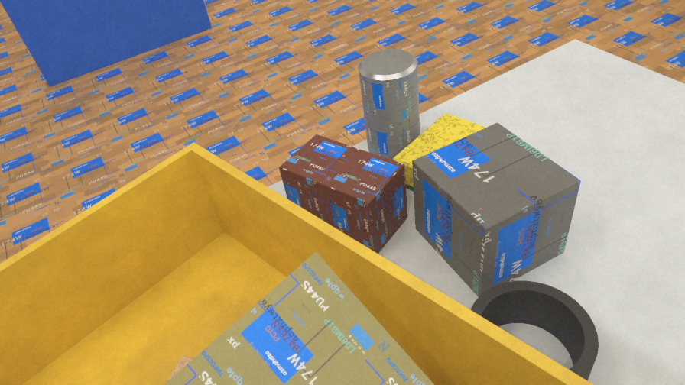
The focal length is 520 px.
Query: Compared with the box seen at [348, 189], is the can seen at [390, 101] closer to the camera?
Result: No
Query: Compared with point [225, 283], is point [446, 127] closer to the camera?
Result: No
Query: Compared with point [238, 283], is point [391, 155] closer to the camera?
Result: No
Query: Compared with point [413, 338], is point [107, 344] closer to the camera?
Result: No
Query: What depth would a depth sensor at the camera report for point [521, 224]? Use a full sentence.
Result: The camera sees point [521, 224] at a depth of 44.1 cm.
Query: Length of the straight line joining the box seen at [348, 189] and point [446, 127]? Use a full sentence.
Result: A string stretched from the box seen at [348, 189] to point [446, 127] would measure 18.1 cm.
